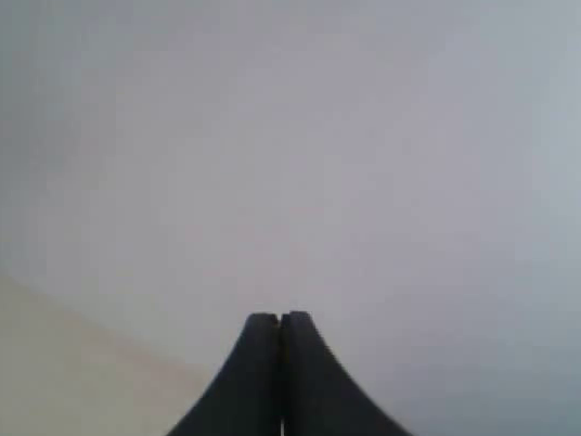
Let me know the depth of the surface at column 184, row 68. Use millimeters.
593
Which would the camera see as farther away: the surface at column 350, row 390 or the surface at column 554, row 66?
surface at column 554, row 66
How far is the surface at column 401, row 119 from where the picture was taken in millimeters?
599
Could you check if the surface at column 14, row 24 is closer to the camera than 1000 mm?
yes
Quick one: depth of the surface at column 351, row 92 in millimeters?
604
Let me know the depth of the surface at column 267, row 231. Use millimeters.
653
